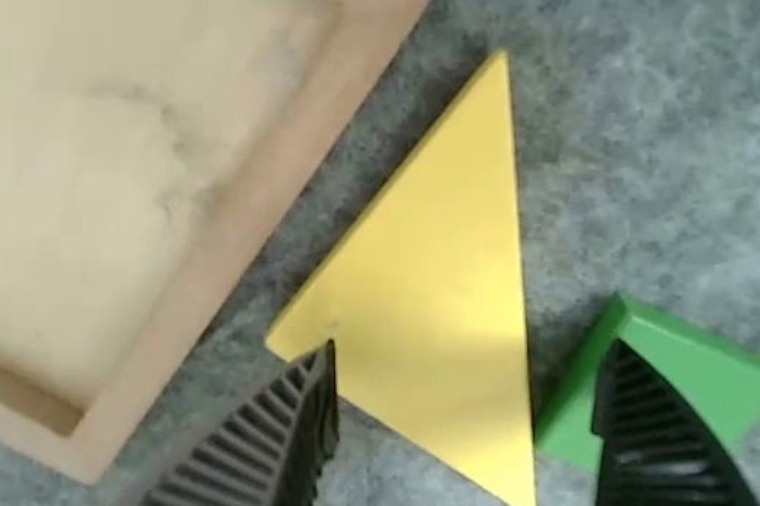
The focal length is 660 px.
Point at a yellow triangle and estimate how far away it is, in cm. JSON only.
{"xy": [418, 294], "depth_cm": 12.7}
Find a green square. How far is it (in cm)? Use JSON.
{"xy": [727, 382], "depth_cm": 13.6}
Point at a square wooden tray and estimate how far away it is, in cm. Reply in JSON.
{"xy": [164, 48], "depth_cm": 10.9}
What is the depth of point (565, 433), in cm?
14.3
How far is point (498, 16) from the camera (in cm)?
11.0
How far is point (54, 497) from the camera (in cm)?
15.4
